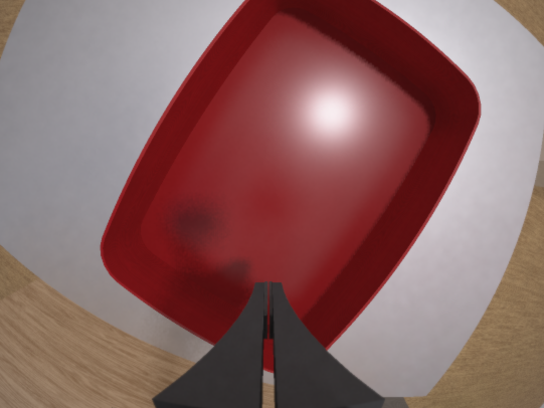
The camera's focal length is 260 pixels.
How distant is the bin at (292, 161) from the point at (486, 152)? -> 24.8 centimetres
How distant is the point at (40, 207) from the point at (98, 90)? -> 18.4 centimetres
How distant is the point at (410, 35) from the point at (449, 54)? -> 12.1 centimetres
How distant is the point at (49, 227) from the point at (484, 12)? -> 67.9 centimetres
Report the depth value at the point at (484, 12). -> 21.0 centimetres
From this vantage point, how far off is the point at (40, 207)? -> 26.6 centimetres
